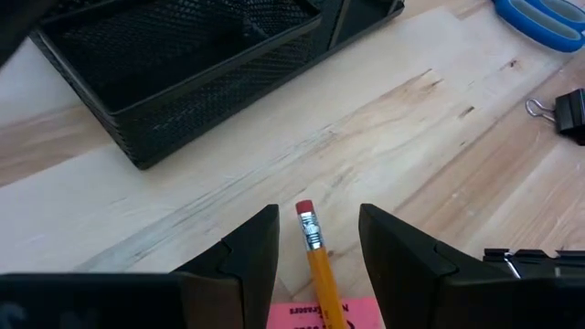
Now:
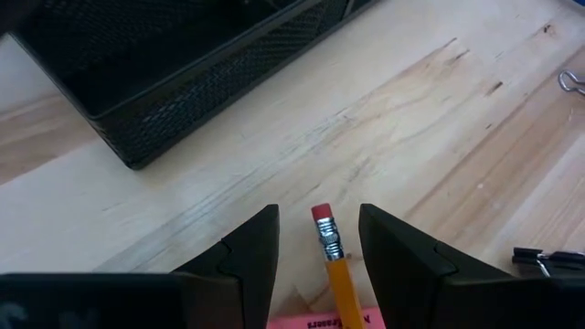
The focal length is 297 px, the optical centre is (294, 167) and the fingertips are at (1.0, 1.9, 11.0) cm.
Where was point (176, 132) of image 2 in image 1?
[180, 138]
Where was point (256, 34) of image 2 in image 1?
[251, 55]
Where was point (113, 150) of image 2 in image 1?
[123, 150]
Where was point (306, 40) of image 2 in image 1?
[296, 66]
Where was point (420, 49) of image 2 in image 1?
[399, 76]
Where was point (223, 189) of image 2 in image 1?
[218, 189]
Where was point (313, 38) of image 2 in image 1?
[303, 65]
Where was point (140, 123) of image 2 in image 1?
[149, 125]
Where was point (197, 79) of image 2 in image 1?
[202, 90]
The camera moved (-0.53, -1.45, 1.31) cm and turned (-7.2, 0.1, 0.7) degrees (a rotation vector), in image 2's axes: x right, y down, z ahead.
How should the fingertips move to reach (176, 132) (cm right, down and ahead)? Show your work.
Same point in image 1: (180, 138)
Lens distortion: small
Corrected for the turn = (180, 138) rotated by (7.2, -0.1, -0.7) degrees = (177, 101)
Shift in y = 101 − 132 = -31 px
Pixels from centre = 101 − 167 = -66 px
Depth = (focal length × move down − pixels from centre × move ahead) / shift = (297 × (-1.45) − (-66) × 1.31) / (-31) = (-430.65 − (-86.46)) / (-31) = -344.19 / (-31) = 11.1 cm
Right of the camera = (x − centre x) × depth / focal length = (176 − 294) × 11.1 / 297 = -4.4 cm
Down from the camera = (y − centre y) × depth / focal length = (132 − 167) × 11.1 / 297 = -1.3 cm
From the fingertips = (right, down, depth) − fingertips = (-4.4, -1.3, 11.1) − (1.0, 1.9, 11.0) = (-5.4, -3.2, 0.1) cm
Would the fingertips close on that exact spot? no
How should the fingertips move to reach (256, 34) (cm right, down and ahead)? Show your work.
Same point in image 1: (251, 55)
Lens distortion: small
Corrected for the turn = (251, 55) rotated by (7.2, -0.1, -0.7) degrees = (246, 11)
Shift in y = 11 − 34 = -23 px
Pixels from centre = 11 − 167 = -156 px
Depth = (focal length × move down − pixels from centre × move ahead) / shift = (297 × (-1.45) − (-156) × 1.31) / (-23) = (-430.65 − (-204.36)) / (-23) = -226.29 / (-23) = 9.8 cm
Right of the camera = (x − centre x) × depth / focal length = (256 − 294) × 9.8 / 297 = -1.3 cm
Down from the camera = (y − centre y) × depth / focal length = (34 − 167) × 9.8 / 297 = -4.4 cm
From the fingertips = (right, down, depth) − fingertips = (-1.3, -4.4, 9.8) − (1.0, 1.9, 11.0) = (-2.3, -6.3, -1.2) cm
Would the fingertips close on that exact spot? no
